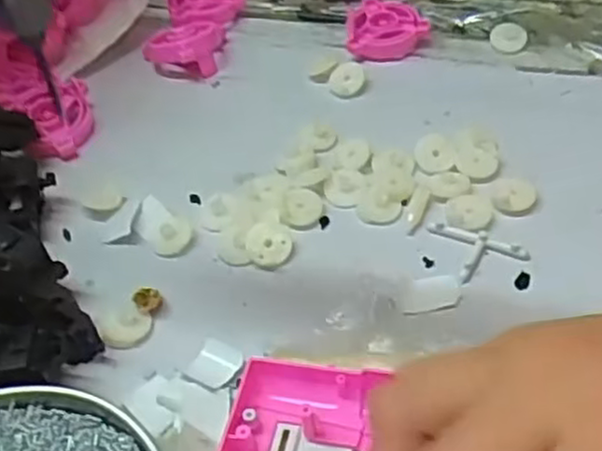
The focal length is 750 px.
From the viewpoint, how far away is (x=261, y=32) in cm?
54.0

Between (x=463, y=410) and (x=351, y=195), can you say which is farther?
(x=351, y=195)

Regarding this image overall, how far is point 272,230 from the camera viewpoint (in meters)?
0.386

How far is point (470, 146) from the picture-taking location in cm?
41.7

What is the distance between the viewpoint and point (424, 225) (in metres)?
0.385

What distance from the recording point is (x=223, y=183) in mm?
422

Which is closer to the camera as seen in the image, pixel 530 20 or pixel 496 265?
pixel 496 265

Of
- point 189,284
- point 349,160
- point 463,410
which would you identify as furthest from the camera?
point 349,160

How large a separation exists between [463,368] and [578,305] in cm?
17.1

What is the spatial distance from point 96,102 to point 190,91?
0.060 meters

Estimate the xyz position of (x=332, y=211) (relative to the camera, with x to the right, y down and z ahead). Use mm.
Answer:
(17, -7, 402)

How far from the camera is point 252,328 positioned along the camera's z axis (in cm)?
34.7

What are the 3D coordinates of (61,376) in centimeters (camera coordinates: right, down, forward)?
(-10.9, 6.9, 34.8)

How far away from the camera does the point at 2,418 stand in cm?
31.1

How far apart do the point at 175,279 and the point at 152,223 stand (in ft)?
0.126

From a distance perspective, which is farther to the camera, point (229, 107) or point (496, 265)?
point (229, 107)

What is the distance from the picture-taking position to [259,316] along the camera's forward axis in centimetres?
35.3

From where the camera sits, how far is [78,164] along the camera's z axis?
1.487ft

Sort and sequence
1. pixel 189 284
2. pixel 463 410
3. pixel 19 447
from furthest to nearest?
pixel 189 284 > pixel 19 447 > pixel 463 410

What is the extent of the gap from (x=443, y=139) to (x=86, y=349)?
21.8 centimetres

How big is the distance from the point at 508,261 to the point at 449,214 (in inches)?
1.59

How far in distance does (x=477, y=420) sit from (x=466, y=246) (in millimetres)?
197

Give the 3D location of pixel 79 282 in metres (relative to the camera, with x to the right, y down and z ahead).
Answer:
(-0.112, 0.029, 0.387)
